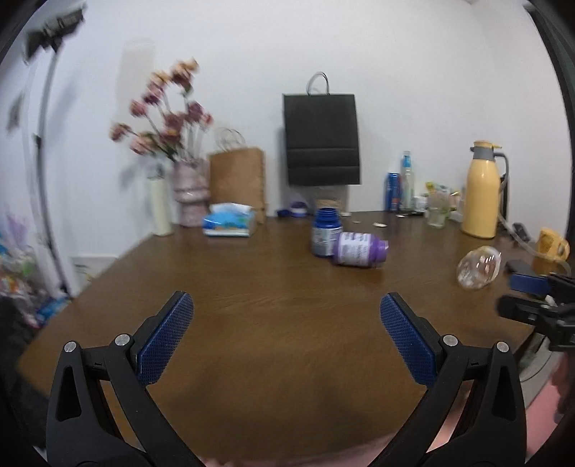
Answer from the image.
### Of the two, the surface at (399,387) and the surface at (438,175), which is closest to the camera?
the surface at (399,387)

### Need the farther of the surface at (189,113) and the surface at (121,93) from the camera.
the surface at (121,93)

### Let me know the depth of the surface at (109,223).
~34.0 inches

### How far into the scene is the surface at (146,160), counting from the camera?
~31.6 inches

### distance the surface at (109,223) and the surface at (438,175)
~64.3 inches

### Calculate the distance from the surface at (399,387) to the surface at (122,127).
~34.4 inches

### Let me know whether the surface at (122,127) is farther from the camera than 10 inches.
yes

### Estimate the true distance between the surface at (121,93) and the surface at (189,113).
~25.8 inches

